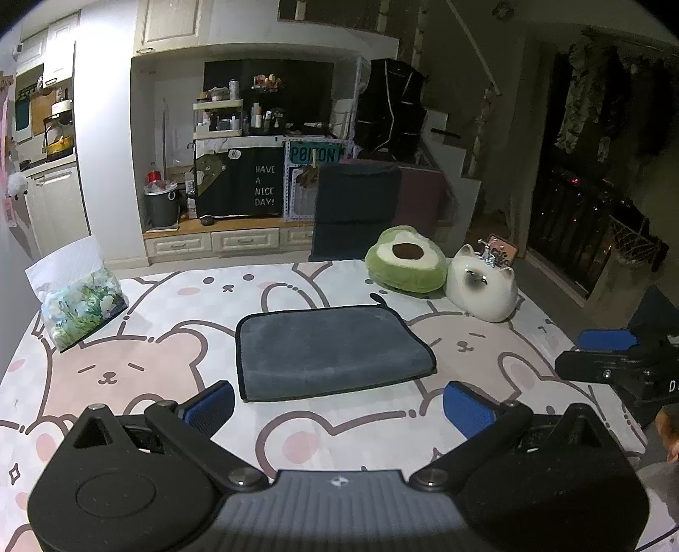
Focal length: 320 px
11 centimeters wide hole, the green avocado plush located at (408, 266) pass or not No
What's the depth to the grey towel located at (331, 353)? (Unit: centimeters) Its depth is about 49.4 centimeters.
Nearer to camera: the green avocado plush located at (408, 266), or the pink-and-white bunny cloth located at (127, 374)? The pink-and-white bunny cloth.
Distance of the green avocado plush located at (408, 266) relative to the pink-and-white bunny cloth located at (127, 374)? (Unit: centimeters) I'd say 54.8 centimeters.
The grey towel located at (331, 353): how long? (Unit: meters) It's about 0.302 meters long.
